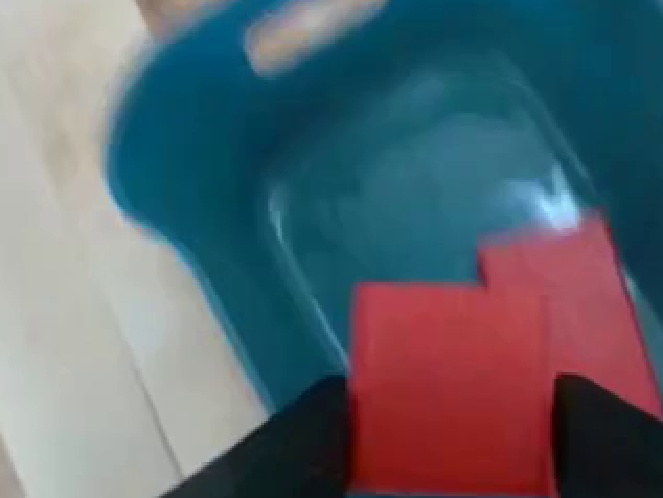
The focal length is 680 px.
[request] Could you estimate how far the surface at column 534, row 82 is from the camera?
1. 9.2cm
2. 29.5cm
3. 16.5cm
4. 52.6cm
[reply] 3
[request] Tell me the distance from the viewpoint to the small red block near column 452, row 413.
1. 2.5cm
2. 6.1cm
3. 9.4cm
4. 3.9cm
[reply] 3
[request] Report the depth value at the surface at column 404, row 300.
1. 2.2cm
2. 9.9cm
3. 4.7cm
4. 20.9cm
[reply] 2
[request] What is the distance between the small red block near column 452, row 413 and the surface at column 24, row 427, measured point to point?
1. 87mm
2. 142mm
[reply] 2
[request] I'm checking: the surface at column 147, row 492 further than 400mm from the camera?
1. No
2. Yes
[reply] 1
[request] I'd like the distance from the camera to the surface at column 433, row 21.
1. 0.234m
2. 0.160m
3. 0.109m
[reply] 2
